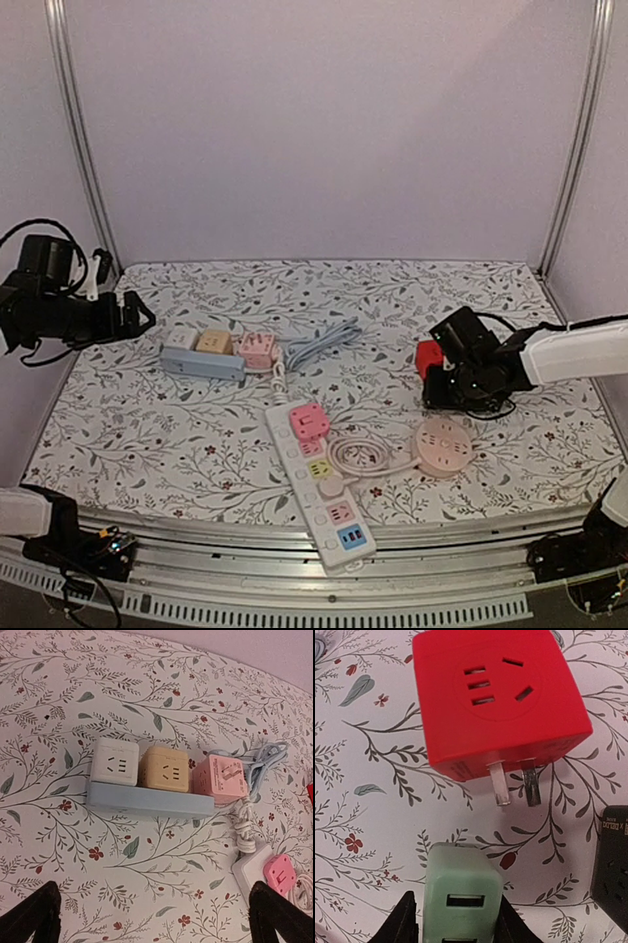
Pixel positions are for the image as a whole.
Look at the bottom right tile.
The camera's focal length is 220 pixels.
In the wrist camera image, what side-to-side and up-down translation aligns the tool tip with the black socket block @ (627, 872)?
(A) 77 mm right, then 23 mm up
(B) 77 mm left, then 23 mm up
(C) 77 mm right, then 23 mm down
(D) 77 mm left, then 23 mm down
A
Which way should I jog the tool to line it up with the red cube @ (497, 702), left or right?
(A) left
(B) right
B
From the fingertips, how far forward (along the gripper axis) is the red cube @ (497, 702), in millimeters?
11 mm
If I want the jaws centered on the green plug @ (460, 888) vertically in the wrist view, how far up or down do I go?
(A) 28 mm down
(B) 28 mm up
B
